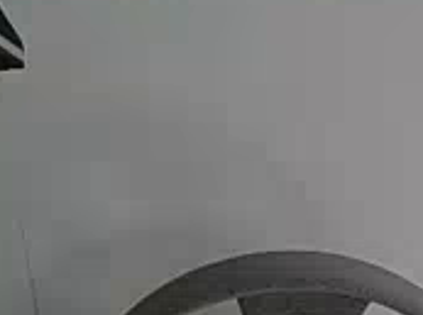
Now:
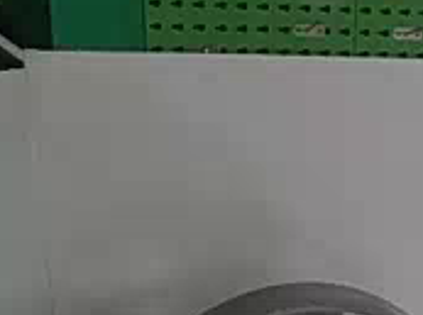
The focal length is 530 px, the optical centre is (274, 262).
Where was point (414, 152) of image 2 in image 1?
[395, 86]
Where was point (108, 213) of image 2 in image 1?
[79, 164]
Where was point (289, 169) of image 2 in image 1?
[263, 110]
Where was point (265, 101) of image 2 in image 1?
[233, 37]
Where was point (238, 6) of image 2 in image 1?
out of view
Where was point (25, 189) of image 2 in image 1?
out of view
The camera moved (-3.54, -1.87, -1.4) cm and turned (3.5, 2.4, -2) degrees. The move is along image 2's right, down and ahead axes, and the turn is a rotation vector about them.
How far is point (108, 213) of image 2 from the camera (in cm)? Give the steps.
Match in image 1: (79, 164)
Lens distortion: small
Without the rotation = (79, 164) rotated by (-3.5, -2.4, 2) degrees = (58, 189)
Disparity in x = 58 - 108 = -50 px
Pixels from centre = 58 - 274 = -216 px
Depth = (focal length * move right - pixels from centre * move ahead) / disparity = (530 * (-3.54) - (-216) * (-1.4)) / (-50) = (-1876.2 - 302.4) / (-50) = -2178.6 / (-50) = 43.6 cm
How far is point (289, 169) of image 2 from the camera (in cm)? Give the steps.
Match in image 1: (263, 110)
Lens distortion: small
Without the rotation = (263, 110) rotated by (-3.5, -2.4, 2) degrees = (246, 144)
Disparity in x = 246 - 289 = -43 px
Pixels from centre = 246 - 274 = -28 px
Depth = (focal length * move right - pixels from centre * move ahead) / disparity = (530 * (-3.54) - (-28) * (-1.4)) / (-43) = (-1876.2 - 39.2) / (-43) = -1915.4 / (-43) = 44.5 cm
